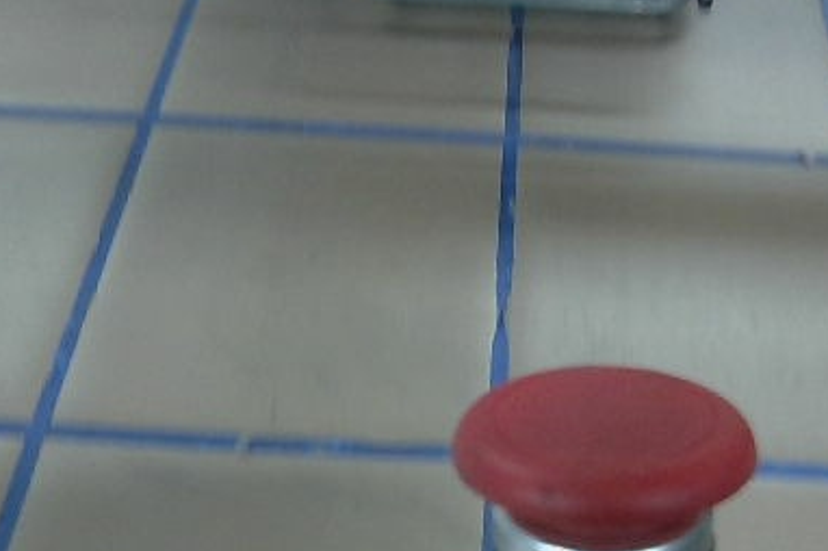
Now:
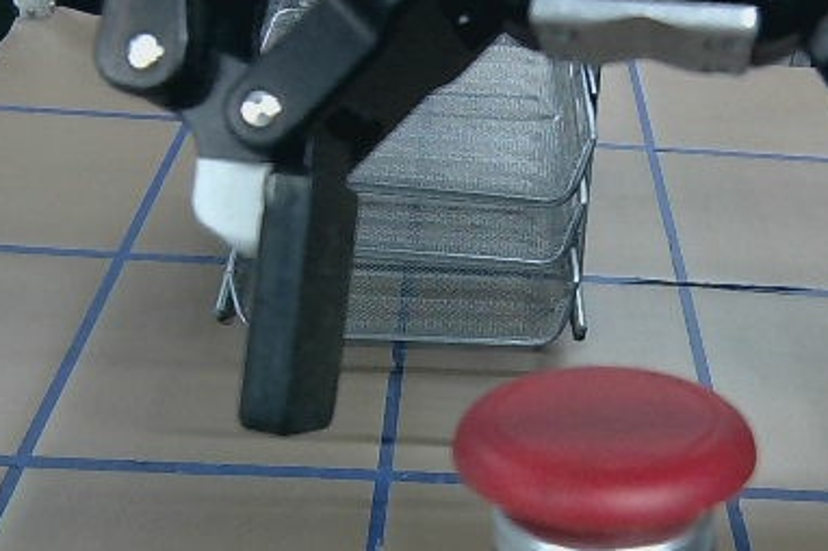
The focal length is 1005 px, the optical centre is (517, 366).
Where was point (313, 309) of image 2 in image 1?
moved
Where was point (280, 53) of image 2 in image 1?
moved
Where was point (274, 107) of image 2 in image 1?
moved
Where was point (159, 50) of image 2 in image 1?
moved
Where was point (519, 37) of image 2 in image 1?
moved
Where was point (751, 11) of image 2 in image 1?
moved
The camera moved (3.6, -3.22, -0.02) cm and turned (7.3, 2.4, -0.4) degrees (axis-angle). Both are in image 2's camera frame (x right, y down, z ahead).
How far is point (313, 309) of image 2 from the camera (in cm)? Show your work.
Match in image 1: it moved, so can't triangulate
Depth by eye ≈ 14.5 cm
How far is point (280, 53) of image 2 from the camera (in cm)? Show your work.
Match in image 1: it moved, so can't triangulate
Depth by eye ≈ 13.7 cm
